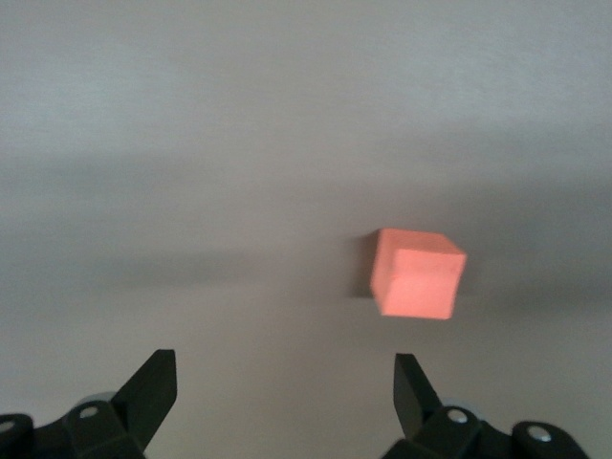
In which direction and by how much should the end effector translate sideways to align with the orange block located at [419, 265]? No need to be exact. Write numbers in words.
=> Right four inches.
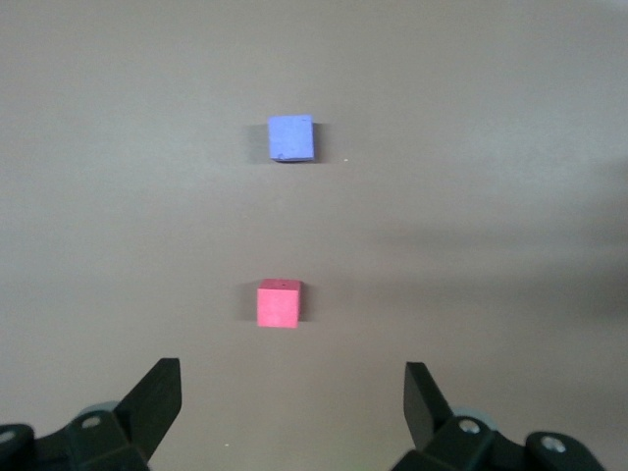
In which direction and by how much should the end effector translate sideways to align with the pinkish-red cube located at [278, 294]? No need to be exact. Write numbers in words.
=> Left two inches.
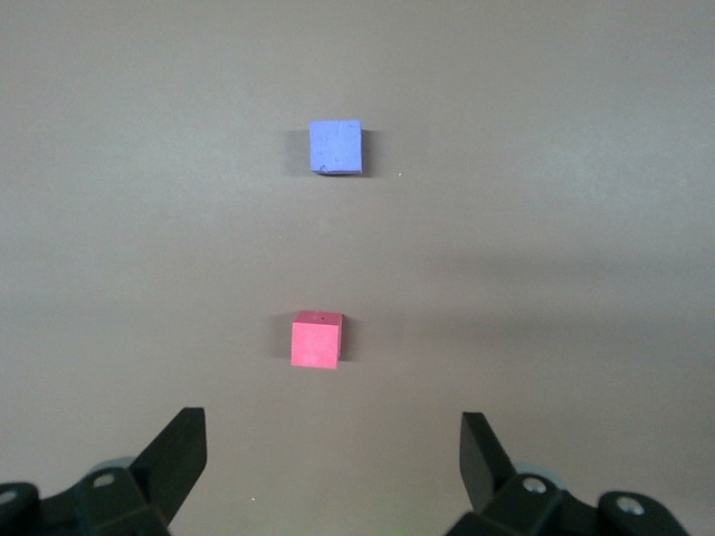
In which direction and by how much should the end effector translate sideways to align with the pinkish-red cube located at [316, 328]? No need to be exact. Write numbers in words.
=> Left two inches.
